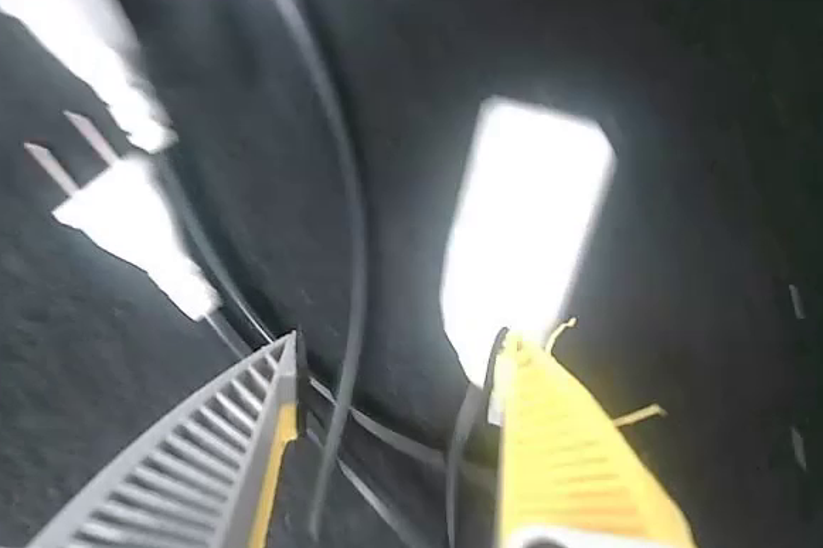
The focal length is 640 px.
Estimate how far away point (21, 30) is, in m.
0.150
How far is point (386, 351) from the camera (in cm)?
16.1
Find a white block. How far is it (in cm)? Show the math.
Pixel: (520, 223)
Edges: (449, 231), (579, 264)
Size in the image = sqrt((579 - 449)^2 + (264 - 231)^2) = 134 px
True size: about 3.1 cm
Depth = focal length * true size / size in the image = 640 * 3.1 / 134 = 14.8 cm
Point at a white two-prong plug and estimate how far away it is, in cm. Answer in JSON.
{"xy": [126, 217], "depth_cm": 14.7}
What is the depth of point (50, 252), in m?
0.165
